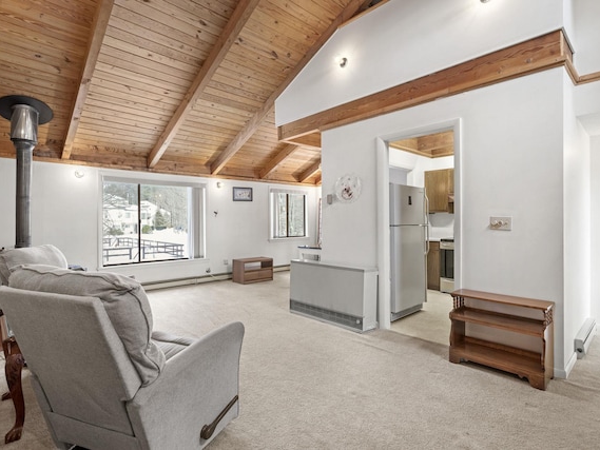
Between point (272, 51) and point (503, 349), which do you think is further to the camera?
point (272, 51)

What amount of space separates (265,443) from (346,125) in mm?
3403

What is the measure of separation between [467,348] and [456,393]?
0.64 metres

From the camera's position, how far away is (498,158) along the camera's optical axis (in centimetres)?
289

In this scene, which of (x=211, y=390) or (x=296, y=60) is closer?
(x=211, y=390)

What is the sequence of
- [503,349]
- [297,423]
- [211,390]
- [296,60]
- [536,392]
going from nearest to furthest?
[211,390] < [297,423] < [536,392] < [503,349] < [296,60]

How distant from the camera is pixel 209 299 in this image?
17.1 feet

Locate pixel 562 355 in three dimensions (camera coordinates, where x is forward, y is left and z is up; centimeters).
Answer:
(262, -202, -101)

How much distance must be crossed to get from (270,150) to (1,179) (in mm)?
4280

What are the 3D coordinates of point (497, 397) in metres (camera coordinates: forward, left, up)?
(2.34, -1.36, -1.19)

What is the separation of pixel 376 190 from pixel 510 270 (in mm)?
1528

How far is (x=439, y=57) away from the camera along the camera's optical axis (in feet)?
10.7

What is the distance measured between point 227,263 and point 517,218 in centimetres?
539

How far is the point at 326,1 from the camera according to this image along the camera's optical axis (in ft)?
13.4

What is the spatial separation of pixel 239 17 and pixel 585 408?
4600 millimetres

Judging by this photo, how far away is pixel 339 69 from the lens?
13.9 ft

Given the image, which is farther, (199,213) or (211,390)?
(199,213)

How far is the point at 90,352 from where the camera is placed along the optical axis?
4.12 ft

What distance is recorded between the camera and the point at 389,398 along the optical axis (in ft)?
7.61

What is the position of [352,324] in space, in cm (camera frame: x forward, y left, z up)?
(373, -58, -110)

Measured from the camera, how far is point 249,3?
3.61m

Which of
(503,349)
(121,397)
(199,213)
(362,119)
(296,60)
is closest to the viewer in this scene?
(121,397)

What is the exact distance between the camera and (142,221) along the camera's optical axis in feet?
19.7
